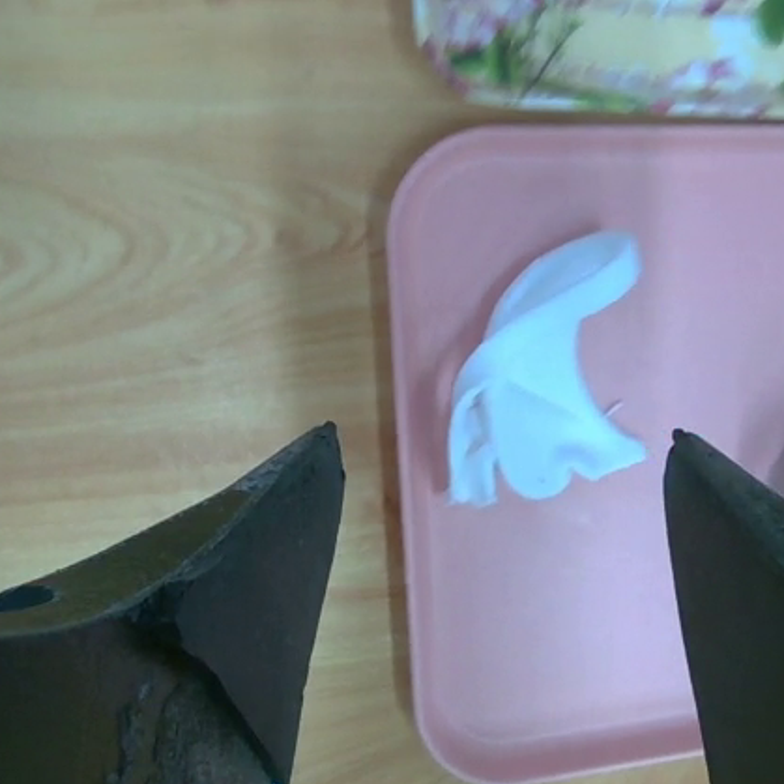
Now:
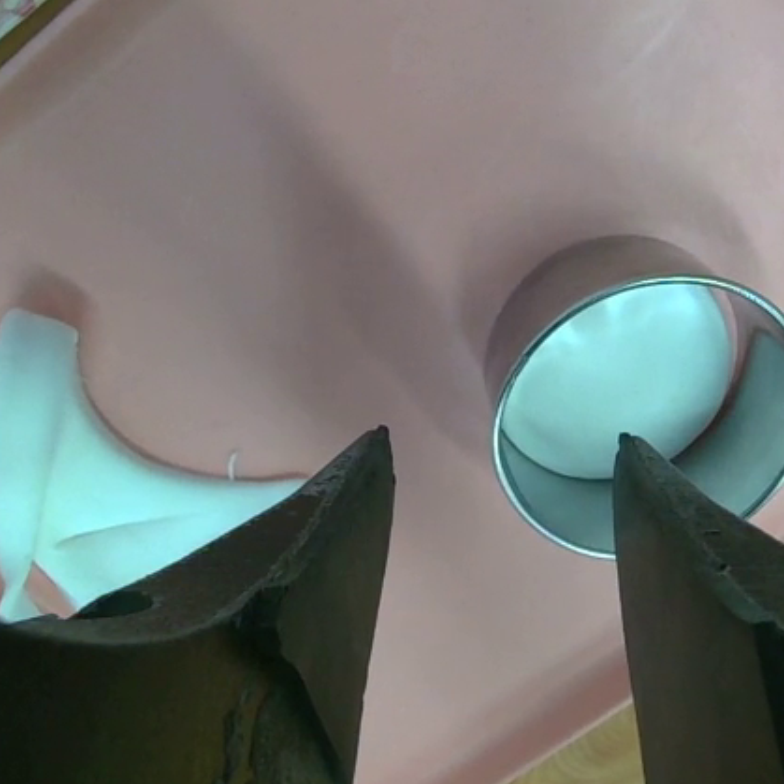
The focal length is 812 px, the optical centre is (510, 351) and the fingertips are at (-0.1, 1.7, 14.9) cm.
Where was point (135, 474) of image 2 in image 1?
[576, 373]
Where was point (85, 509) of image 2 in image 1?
[538, 373]
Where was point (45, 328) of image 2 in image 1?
[630, 265]
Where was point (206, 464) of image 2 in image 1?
[599, 398]
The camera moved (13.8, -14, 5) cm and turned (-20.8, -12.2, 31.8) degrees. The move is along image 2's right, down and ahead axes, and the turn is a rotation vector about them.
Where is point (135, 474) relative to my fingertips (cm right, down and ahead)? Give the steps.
Match in image 1: (576, 373)
Lens distortion: small
Without the rotation = (576, 373) rotated by (20.8, 12.2, -31.8) degrees = (674, -18)
Disparity in x = 674 - 135 = 539 px
Pixels from centre = 674 - 510 = 164 px
Depth = (focal length * move right - pixels from centre * move ahead) / disparity = (812 * 13.8 - 164 * 5) / 539 = (11205.6 - 820) / 539 = 10385.6 / 539 = 19.3 cm
Right of the camera = (x - centre x) * depth / focal length = (135 - 510) * 19.3 / 812 = -8.9 cm
Down from the camera = (y - centre y) * depth / focal length = (474 - 351) * 19.3 / 812 = 2.9 cm
From the fingertips = (right, down, depth) - fingertips = (-8.9, 2.9, 19.3) - (-0.1, 1.7, 14.9) = (-8.8, 1.2, 4.4) cm
Between the fingers? no
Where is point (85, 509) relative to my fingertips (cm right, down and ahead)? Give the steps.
Match in image 1: (538, 373)
Lens distortion: small
Without the rotation = (538, 373) rotated by (20.8, 12.2, -31.8) degrees = (637, 7)
Disparity in x = 637 - 85 = 552 px
Pixels from centre = 637 - 510 = 127 px
Depth = (focal length * move right - pixels from centre * move ahead) / disparity = (812 * 13.8 - 127 * 5) / 552 = (11205.6 - 635) / 552 = 10570.6 / 552 = 19.1 cm
Right of the camera ≈ -10.1 cm
Down from the camera ≈ 3.8 cm
From the fingertips = (right, down, depth) - fingertips = (-10.1, 3.8, 19.1) - (-0.1, 1.7, 14.9) = (-10.0, 2.1, 4.2) cm
Between the fingers? no
